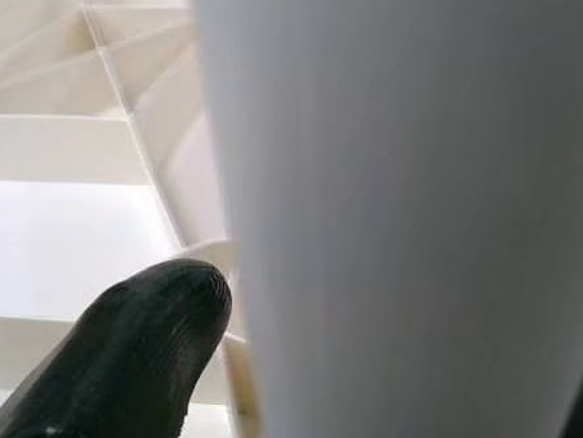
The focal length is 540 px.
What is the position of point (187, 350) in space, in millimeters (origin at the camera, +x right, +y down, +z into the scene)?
(-15, 19, 80)

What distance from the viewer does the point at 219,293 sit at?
66 mm

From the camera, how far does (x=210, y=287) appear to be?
6.6 cm

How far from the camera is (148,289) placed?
7.9 cm

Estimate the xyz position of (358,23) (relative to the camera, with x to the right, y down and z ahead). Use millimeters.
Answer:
(6, -16, 44)

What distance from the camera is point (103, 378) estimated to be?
65 millimetres

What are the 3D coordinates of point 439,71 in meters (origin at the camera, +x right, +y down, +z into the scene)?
(0.011, -0.011, 0.038)

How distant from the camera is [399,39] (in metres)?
0.039

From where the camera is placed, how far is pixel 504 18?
37 mm

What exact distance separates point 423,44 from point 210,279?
3.9 cm

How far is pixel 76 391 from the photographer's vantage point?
0.063 m

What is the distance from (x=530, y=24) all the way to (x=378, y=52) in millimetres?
11

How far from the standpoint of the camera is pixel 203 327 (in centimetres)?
8.2

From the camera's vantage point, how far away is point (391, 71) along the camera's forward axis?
0.040m
